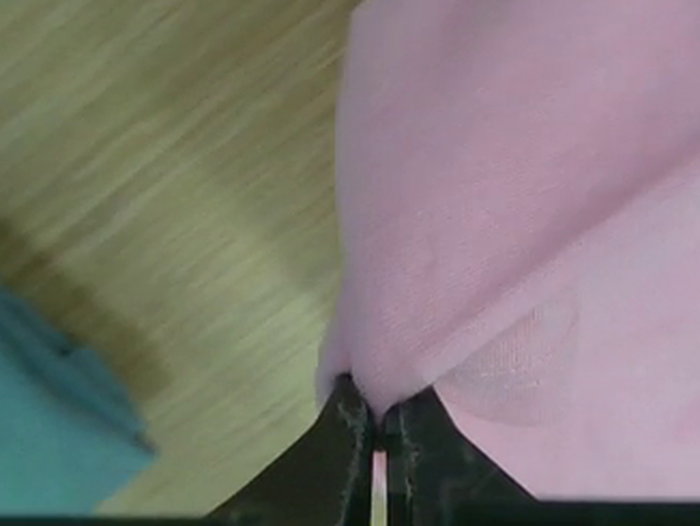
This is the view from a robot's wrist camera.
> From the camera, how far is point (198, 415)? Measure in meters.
0.327 m or so.
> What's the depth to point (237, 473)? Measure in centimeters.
Depth: 33.7 cm.
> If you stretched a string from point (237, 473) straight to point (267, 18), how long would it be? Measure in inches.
roughly 6.9 in
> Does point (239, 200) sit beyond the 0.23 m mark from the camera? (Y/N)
Y
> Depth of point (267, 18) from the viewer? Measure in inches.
Point (267, 18) sits about 10.9 in away.
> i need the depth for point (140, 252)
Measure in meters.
It's roughly 0.304 m from the lens.
